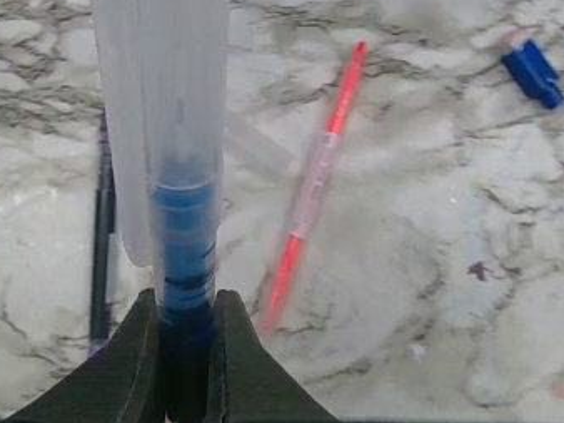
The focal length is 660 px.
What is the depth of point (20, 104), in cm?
28.9
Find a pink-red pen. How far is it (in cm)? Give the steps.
Location: (309, 198)
Edge pixels: (264, 329), (363, 42)
Apparent size = √((363 - 264)² + (329 - 42)²) = 304 px
Physical size ≈ 13.6 cm
Depth = focal length × physical size / apparent size = 660 × 13.6 / 304 = 29.5 cm
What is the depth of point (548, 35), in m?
0.31
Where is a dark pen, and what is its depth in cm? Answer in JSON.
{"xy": [105, 231], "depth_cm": 28.4}
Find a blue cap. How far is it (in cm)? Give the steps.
Location: (524, 59)
Edge pixels: (507, 37), (557, 106)
Apparent size = √((557 - 507)² + (106 - 37)²) = 85 px
Physical size ≈ 4.0 cm
Depth = focal length × physical size / apparent size = 660 × 4.0 / 85 = 31.1 cm
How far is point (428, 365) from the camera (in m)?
0.30
